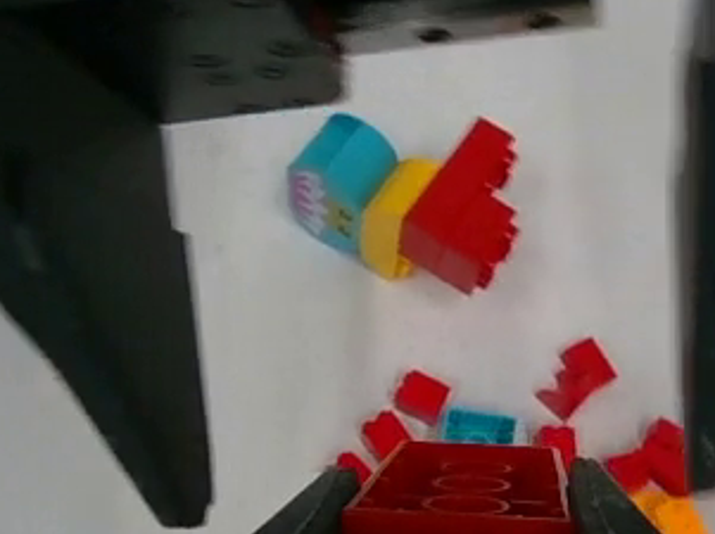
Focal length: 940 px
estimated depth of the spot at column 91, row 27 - 15.5 cm
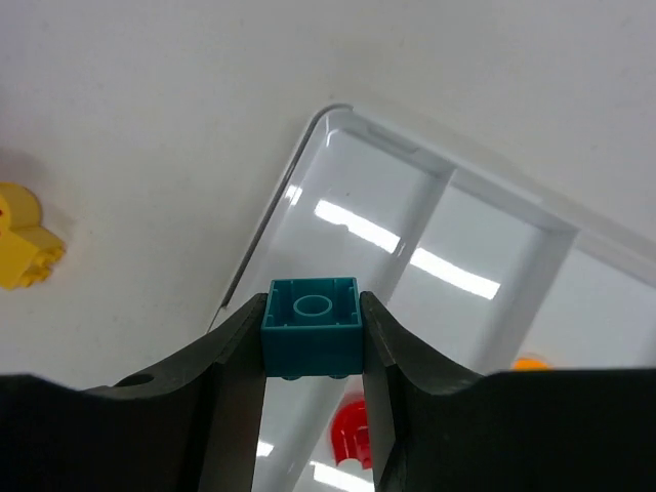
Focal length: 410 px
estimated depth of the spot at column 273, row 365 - 12.5 cm
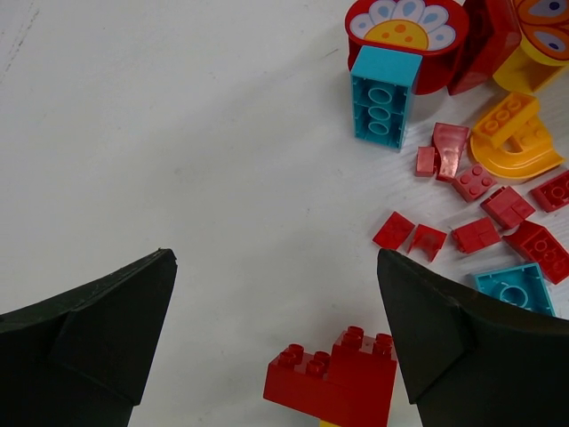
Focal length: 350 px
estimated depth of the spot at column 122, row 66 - 31.1 cm
